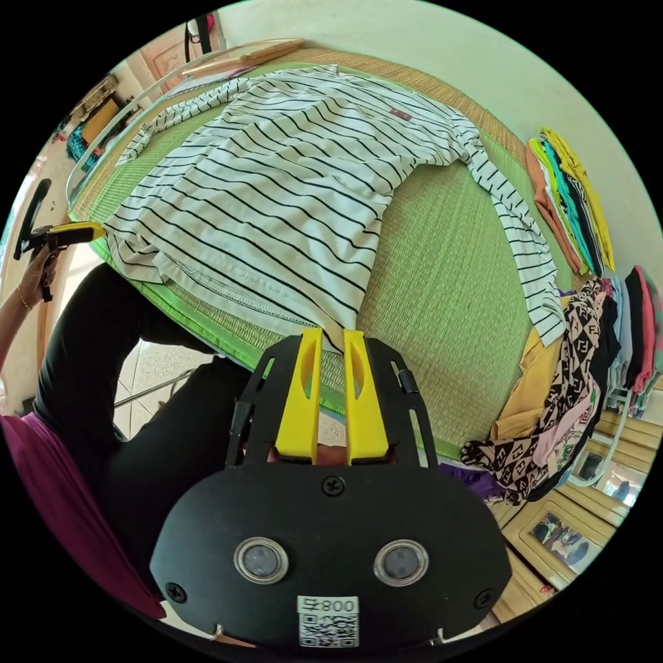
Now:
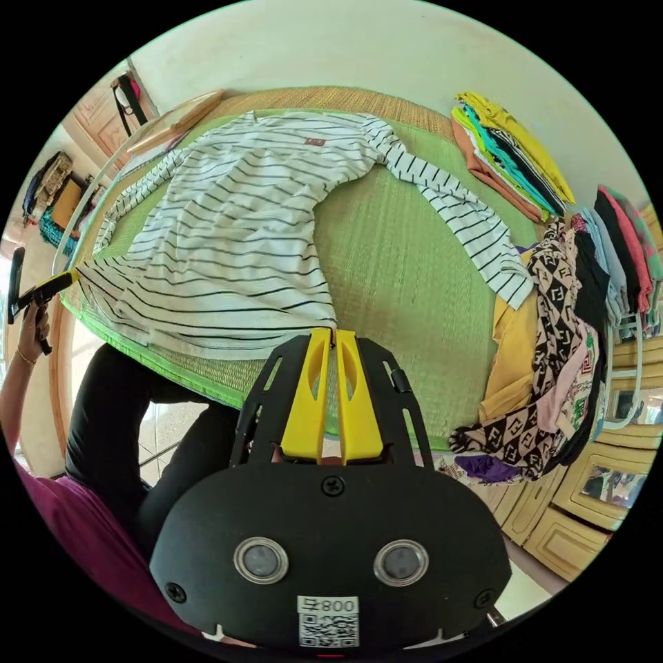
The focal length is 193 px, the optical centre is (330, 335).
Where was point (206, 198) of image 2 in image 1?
[271, 126]
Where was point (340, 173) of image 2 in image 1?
[428, 154]
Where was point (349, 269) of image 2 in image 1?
[418, 252]
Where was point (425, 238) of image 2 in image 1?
[490, 250]
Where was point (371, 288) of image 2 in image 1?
[435, 279]
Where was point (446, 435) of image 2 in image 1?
[460, 445]
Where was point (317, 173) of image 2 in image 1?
[404, 144]
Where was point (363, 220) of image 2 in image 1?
[440, 209]
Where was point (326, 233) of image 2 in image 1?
[401, 207]
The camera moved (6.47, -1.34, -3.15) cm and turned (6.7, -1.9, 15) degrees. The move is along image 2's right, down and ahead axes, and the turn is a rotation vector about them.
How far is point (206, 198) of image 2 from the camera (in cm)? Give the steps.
Match in image 1: (271, 126)
Lens distortion: too large to triangulate
Depth ≈ 24.2 cm
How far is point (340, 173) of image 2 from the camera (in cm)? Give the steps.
Match in image 1: (428, 154)
Lens distortion: too large to triangulate
Depth ≈ 25.4 cm
